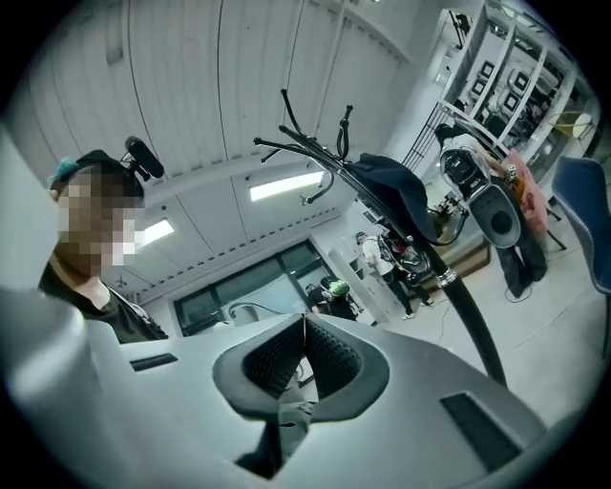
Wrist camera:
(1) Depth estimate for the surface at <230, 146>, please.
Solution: 131.4 cm.
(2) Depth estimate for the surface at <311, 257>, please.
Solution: 358.5 cm.
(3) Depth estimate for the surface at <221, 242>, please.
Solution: 241.5 cm.
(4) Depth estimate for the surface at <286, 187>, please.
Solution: 183.8 cm.
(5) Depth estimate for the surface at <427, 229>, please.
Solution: 23.3 cm.
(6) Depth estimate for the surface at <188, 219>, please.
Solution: 165.6 cm.
